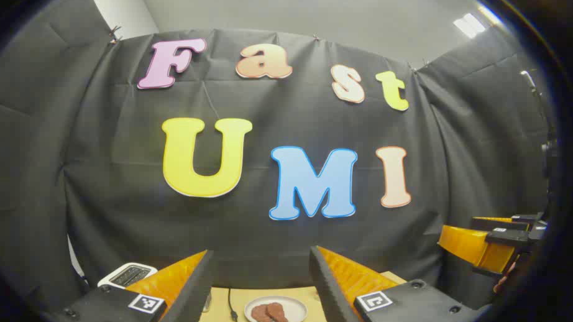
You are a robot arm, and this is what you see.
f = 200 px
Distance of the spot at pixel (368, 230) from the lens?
78.9 cm.
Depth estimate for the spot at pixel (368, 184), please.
81.5 cm.
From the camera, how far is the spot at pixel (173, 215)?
64.2 cm.
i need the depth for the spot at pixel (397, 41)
143.1 cm.
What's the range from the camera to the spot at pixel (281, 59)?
89.3 cm.
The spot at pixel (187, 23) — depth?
121.5 cm.
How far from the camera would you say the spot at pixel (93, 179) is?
55.0 cm.
